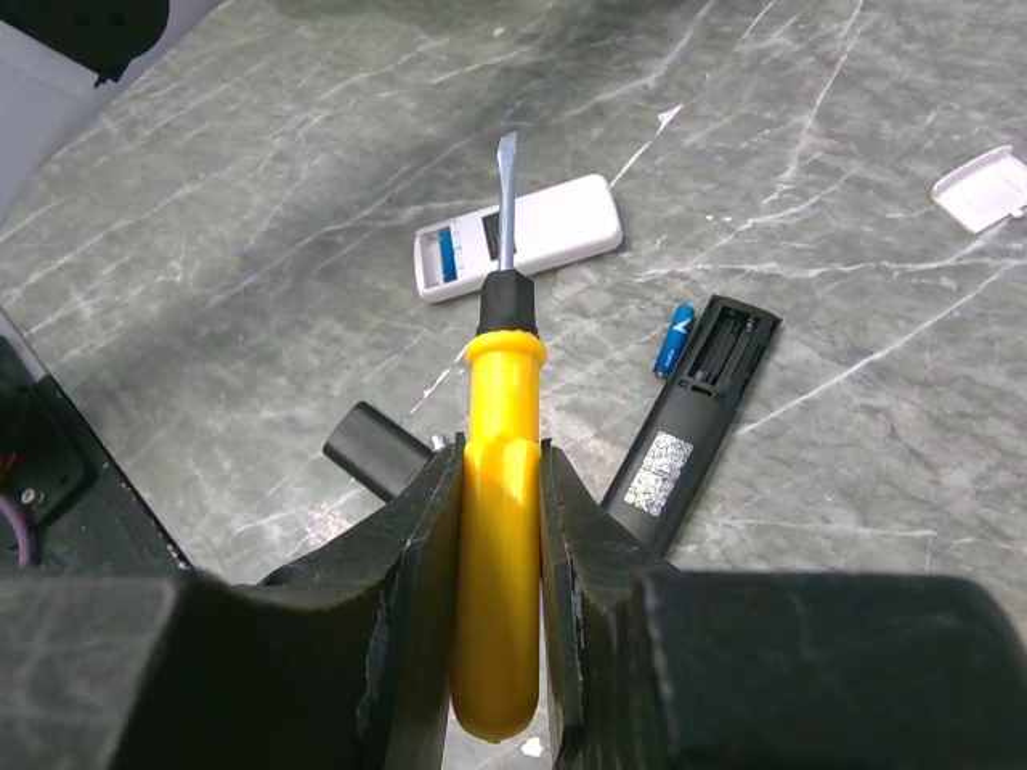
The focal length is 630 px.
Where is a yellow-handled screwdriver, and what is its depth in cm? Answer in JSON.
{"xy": [493, 682], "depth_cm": 10.8}
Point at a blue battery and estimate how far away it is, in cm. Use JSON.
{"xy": [682, 321], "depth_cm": 34.9}
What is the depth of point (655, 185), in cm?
40.4
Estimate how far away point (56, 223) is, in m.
0.559
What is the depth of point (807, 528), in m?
0.299
